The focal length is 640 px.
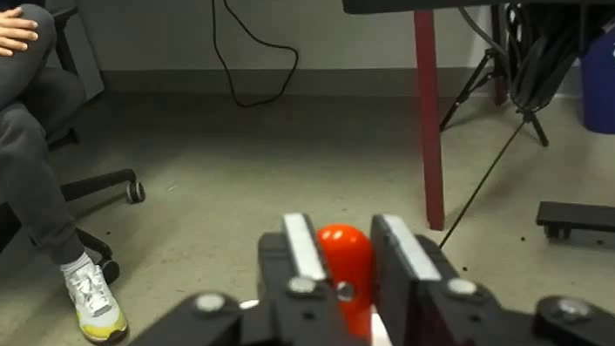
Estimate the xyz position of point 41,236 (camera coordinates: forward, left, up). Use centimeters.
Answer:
(149.2, 65.1, -15.6)

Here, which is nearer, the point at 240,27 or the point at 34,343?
the point at 34,343

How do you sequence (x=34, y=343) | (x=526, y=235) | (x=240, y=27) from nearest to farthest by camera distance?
(x=34, y=343) → (x=526, y=235) → (x=240, y=27)

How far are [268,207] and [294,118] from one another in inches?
25.02

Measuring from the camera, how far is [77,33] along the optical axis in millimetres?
2893

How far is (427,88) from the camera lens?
5.148 feet

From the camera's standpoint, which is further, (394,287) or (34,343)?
(34,343)

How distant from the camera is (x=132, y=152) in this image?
2476mm

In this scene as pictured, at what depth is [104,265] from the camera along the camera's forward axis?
1697 mm

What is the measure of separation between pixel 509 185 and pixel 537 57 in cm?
142.5

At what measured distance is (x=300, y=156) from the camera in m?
2.192

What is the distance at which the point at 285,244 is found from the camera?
0.156m

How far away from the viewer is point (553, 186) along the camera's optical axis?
72.09 inches

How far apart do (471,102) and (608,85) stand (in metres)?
0.489

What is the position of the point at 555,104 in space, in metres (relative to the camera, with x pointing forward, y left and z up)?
(2.232, -0.802, 0.224)

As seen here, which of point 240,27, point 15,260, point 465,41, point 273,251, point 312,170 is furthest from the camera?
point 240,27

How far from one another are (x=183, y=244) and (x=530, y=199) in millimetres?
959

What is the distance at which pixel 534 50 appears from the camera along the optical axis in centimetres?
51.8

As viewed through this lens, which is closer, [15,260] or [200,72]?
[15,260]

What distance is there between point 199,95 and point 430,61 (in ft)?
5.050

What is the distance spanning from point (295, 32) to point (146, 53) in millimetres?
768

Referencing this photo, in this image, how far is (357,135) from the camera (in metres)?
2.257

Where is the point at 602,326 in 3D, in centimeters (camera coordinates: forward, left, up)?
(12.4, -5.3, -2.8)
